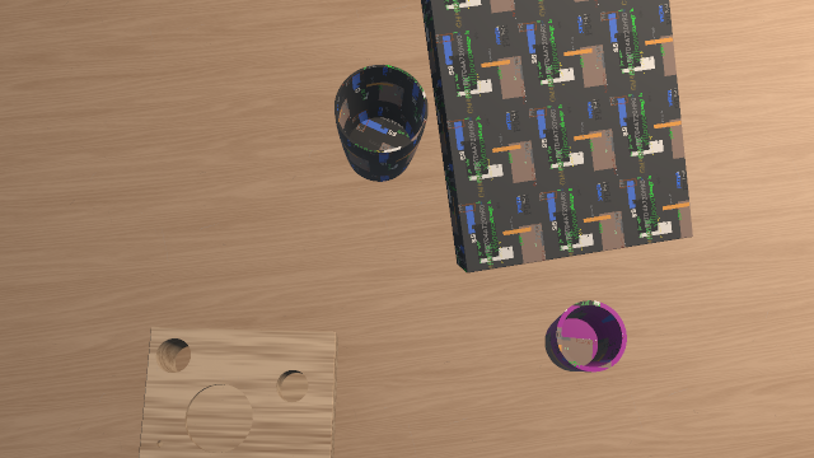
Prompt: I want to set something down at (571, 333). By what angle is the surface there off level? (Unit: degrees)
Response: About 0 deg.

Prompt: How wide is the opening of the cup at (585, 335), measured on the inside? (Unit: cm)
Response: About 4.4 cm.

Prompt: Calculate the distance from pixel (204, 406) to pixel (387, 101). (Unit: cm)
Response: About 26.4 cm.

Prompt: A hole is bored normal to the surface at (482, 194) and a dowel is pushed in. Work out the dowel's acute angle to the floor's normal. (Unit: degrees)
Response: About 20 deg.

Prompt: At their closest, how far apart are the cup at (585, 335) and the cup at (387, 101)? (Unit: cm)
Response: About 15.9 cm.

